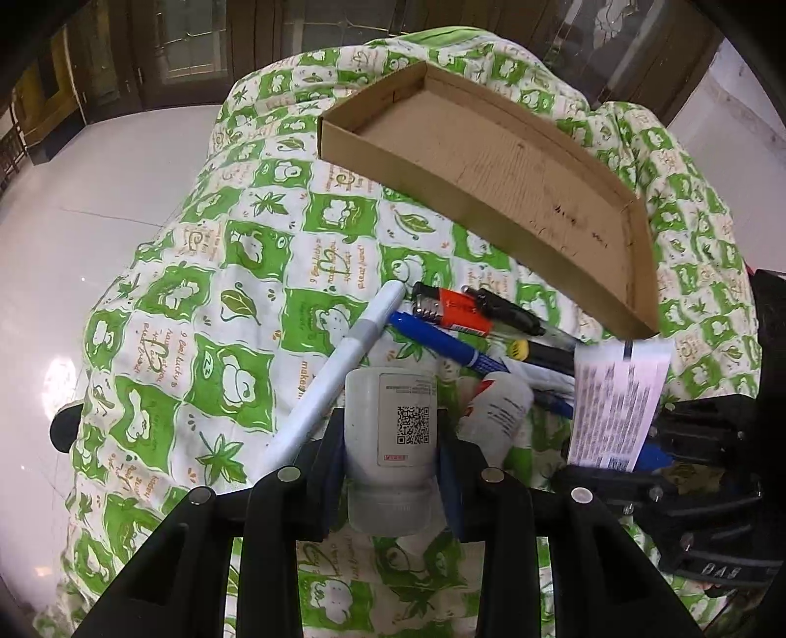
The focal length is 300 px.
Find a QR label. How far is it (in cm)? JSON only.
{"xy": [393, 406], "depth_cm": 9.6}
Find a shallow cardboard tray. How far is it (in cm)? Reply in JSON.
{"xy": [491, 147], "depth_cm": 24.3}
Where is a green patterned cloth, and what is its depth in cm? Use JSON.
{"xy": [206, 305], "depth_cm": 13.1}
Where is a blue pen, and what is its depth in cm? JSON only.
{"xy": [442, 343], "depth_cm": 15.3}
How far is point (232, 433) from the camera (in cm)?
11.7
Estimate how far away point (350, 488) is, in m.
0.096
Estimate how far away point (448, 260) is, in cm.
18.1
